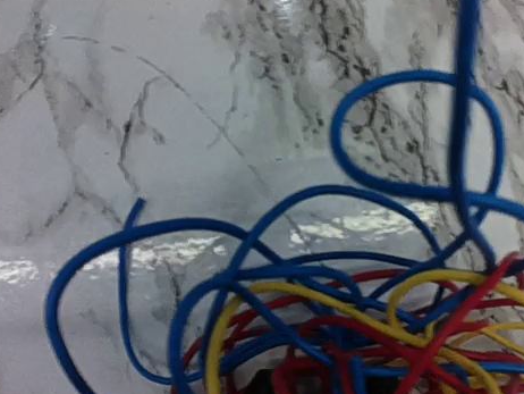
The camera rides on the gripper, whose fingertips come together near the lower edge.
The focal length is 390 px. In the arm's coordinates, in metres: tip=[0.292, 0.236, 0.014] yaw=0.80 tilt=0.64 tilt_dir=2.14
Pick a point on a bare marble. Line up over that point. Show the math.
Bare marble: pixel (168, 61)
Where the gripper would land: (324, 387)
Gap right in the image ≈ -0.044 m
Gap up in the image ≈ 0.091 m
Image right, in the arm's axes = (cos(yaw), sin(yaw)) = (cos(0.80), sin(0.80)) = (0.697, 0.717)
Image up, in the arm's axes = (-sin(yaw), cos(yaw)) = (-0.717, 0.697)
Move = gap right * image right + gap up * image up = -0.044 * (0.697, 0.717) + 0.091 * (-0.717, 0.697) = (-0.096, 0.032) m
Target = tip + move = (0.292, 0.236) + (-0.096, 0.032) = (0.196, 0.268) m
Length of the move = sqrt((-0.096)^2 + 0.032^2) = 0.101 m
Lined up before the move (within 0.02 m)? 0.101 >= 0.02, so no
